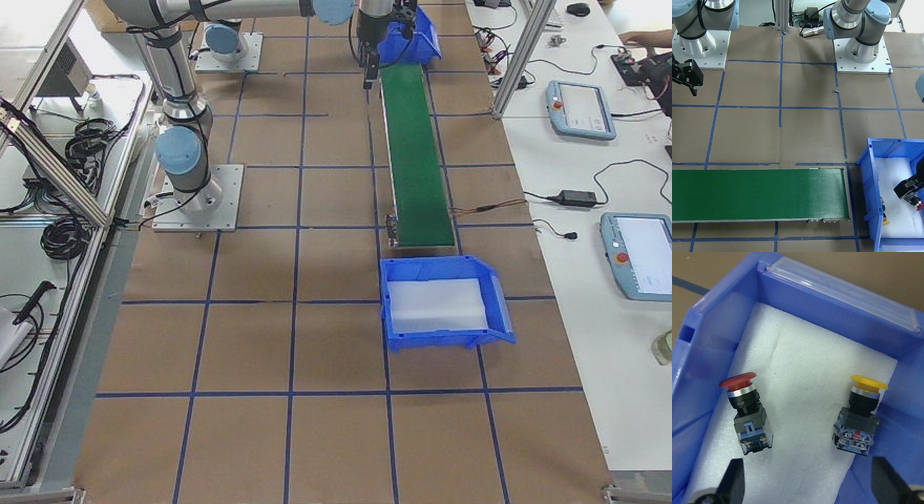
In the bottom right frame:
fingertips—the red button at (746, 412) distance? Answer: about 10.1 centimetres
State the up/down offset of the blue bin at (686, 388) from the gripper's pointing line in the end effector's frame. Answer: up: 4.7 centimetres
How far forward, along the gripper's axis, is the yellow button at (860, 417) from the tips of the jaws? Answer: about 8.6 centimetres
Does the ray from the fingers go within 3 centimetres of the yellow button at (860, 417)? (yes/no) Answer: no
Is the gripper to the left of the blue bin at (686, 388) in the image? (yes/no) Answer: no
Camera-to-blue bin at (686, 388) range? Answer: about 18.5 centimetres
